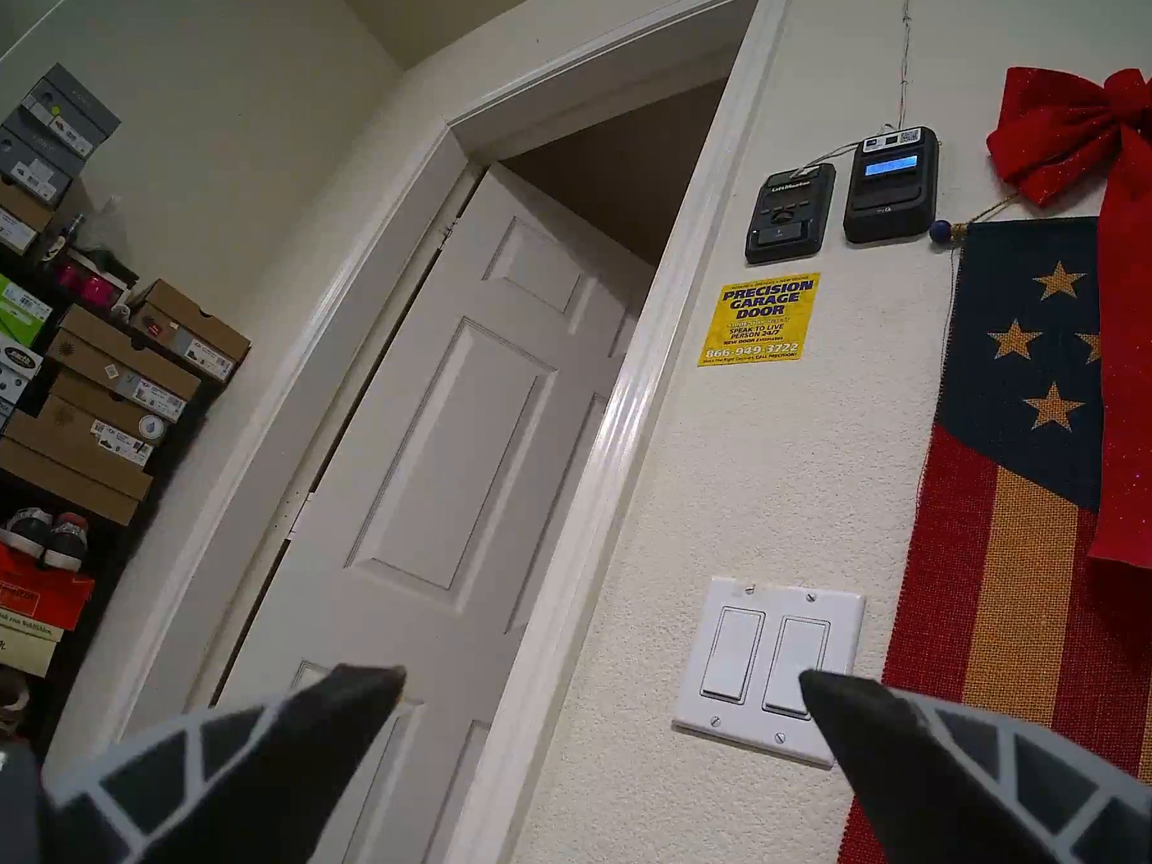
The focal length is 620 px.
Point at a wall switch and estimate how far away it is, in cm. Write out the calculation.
Pixel: (759, 636)
Opposite edges: (751, 745), (783, 586)
Size in the image = √((783 - 751)² + (745 - 586)²) = 162 px
Physical size ≈ 11.0 cm
Distance = focal length · physical size / size in the image = 620 · 11.0 / 162 = 42.1 cm
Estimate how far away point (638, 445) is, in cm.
56.7
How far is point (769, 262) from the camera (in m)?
0.601
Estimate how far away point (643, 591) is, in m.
0.502
